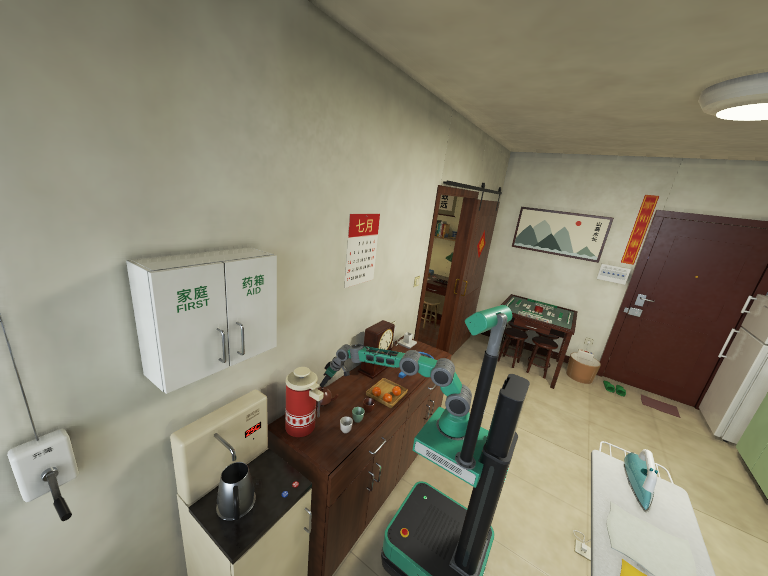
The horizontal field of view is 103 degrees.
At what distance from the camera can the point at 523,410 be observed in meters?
3.215

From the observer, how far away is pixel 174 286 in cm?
90.0

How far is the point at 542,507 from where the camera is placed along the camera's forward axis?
2.205 meters

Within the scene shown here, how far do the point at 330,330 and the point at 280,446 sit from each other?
2.135 feet

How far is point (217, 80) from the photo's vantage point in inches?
39.18

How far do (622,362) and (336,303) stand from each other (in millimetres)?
4015

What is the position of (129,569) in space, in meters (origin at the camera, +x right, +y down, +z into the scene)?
(-0.979, 1.083, 1.179)

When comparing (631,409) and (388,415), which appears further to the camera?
(631,409)

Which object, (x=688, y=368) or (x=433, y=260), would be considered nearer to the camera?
(x=688, y=368)

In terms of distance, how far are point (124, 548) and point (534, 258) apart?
459.0 cm

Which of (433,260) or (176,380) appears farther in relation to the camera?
(433,260)

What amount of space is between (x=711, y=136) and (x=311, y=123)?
10.054ft

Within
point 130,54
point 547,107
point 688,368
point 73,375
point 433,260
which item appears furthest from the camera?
point 433,260

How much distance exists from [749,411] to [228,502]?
14.634 feet

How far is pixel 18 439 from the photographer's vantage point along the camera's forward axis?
823 millimetres

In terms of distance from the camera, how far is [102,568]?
109.4 centimetres

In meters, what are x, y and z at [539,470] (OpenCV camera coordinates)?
(1.273, 1.495, 2.510)

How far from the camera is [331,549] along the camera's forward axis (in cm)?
154.5

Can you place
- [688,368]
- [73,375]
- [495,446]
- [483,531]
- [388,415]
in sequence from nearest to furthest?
[73,375], [495,446], [483,531], [388,415], [688,368]

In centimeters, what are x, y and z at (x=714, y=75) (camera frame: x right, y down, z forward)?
(151.4, -97.3, 140.4)

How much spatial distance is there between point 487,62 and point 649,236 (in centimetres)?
323.7

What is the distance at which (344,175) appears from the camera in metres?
1.599

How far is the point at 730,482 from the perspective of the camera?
2.609 m
